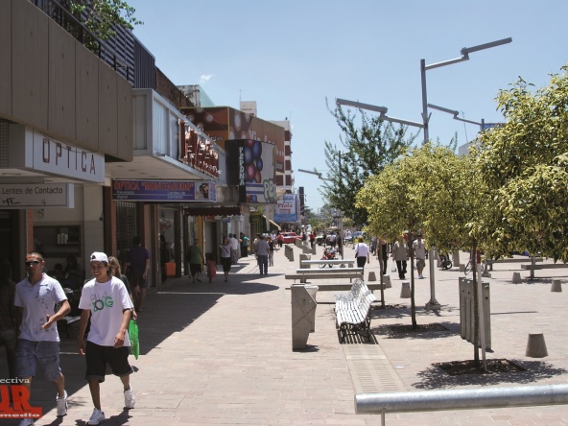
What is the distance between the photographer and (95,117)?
10391 millimetres

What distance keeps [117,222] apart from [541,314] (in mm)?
10840

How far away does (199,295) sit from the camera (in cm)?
2036

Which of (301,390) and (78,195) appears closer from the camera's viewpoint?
(301,390)

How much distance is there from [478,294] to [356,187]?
47.7 ft

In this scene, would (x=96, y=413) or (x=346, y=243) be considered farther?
(x=346, y=243)

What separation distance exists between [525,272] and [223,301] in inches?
535

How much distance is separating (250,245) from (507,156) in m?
50.1

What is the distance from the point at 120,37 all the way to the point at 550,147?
1236cm

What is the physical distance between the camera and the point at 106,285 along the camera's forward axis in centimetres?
682

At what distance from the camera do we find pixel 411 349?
10923 millimetres

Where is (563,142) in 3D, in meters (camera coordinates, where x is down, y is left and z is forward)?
(-0.75, -2.97, 7.41)

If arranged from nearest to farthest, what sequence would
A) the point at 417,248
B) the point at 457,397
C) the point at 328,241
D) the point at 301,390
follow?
the point at 457,397, the point at 301,390, the point at 417,248, the point at 328,241

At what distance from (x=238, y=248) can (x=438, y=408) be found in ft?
126

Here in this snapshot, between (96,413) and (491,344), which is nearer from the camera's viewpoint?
(96,413)

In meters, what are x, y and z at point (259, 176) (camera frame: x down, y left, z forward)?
(-1.62, 1.07, 30.52)

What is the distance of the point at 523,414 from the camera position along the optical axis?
672 centimetres

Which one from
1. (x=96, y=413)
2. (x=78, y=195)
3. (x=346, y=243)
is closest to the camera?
(x=96, y=413)

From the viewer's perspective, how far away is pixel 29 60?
26.0 ft

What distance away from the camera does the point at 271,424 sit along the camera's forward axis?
261 inches

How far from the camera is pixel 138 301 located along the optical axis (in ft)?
52.3

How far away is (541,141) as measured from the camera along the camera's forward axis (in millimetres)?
7609

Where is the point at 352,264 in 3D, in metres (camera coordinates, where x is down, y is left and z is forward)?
(1.83, -2.44, 24.83)
